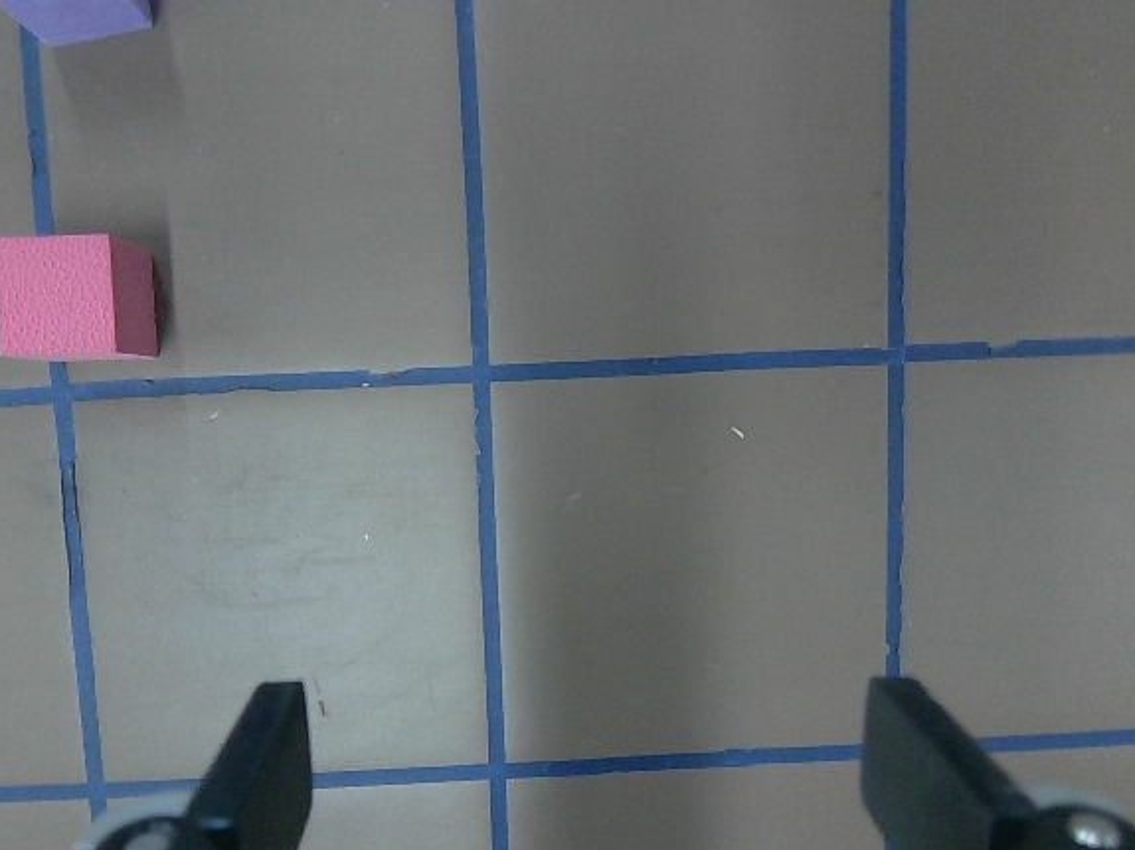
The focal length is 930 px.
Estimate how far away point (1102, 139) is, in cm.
52.3
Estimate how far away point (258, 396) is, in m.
0.528
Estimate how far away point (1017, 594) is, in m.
0.552
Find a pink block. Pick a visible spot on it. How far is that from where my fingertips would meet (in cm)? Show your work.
Where the fingertips would meet: at (585, 695), depth ≈ 15.9 cm
Pink block: at (74, 295), depth ≈ 46.3 cm
Forward = object depth - fingertip depth = 46.3 - 15.9 = 30.4 cm
Right of the fingertips ≈ -23.4 cm
Down from the fingertips ≈ -12.7 cm
Total distance = √(forward² + right² + down²) = √(30.4² + (-23.4)² + (-12.7)²) = 40.4 cm
